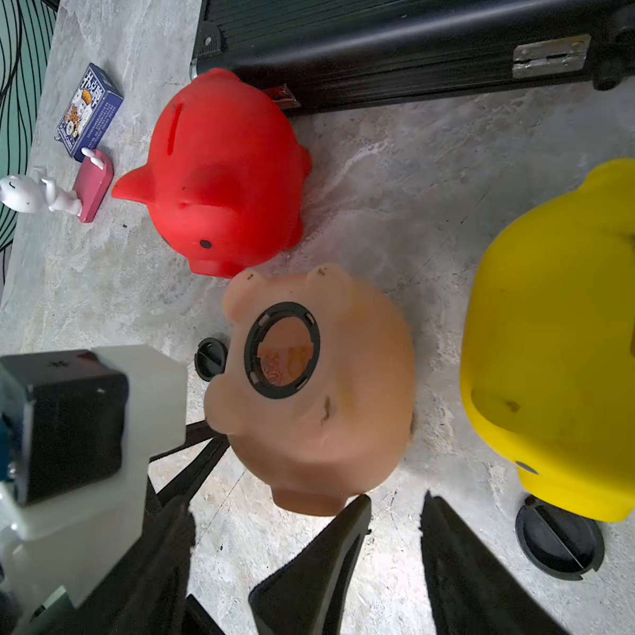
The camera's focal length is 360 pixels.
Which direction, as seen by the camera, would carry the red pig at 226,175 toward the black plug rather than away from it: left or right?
right
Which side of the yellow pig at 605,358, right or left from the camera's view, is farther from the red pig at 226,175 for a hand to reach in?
right
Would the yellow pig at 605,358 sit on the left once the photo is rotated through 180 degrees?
yes
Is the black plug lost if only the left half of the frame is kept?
yes
